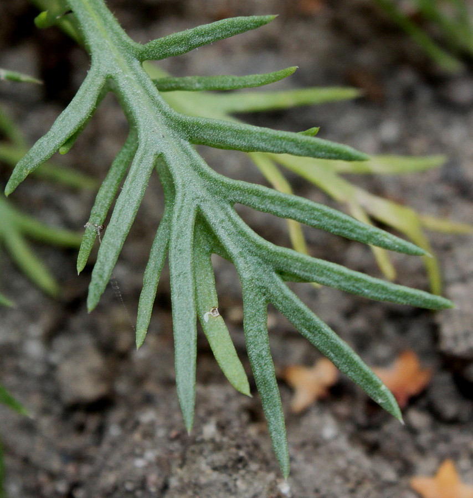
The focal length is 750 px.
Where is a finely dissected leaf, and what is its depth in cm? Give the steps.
Position in the image: (325, 170)
Edge pixels: (150, 64), (467, 232)
Size in the image = √((467 - 150)² + (232 - 64)²) = 359 px
True size ≈ 5.0 cm
Depth = focal length · true size / size in the image = 750 · 5.0 / 359 = 10.4 cm
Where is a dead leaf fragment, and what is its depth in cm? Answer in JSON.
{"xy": [405, 377], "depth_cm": 10.4}
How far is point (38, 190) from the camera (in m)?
0.121
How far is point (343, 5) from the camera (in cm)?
13.2
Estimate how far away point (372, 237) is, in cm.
7.6
